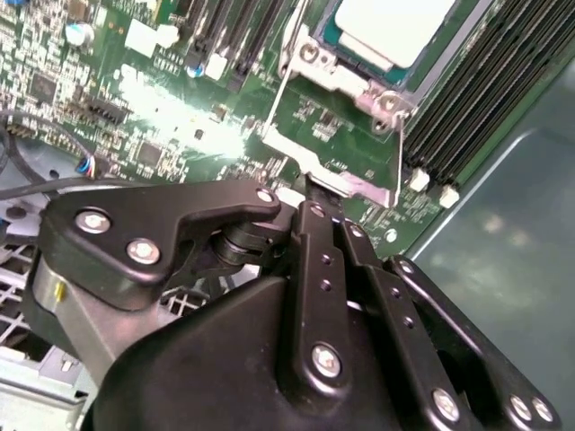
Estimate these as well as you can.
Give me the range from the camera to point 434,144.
~188mm.
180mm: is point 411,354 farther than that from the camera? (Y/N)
N.
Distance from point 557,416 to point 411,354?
~41mm.
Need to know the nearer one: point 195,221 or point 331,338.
Point 331,338.
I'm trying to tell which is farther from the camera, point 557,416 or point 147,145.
Point 147,145.
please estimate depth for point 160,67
~172mm.
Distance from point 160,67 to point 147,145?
~41mm.
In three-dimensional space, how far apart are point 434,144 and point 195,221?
~147mm.
